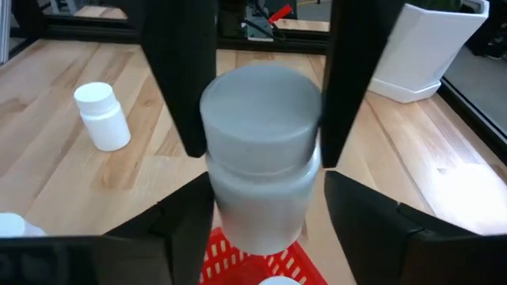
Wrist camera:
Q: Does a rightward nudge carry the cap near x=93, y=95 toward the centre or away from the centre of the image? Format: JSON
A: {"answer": "toward the centre"}
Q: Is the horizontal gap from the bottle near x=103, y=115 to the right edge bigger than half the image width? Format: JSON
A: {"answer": "yes"}
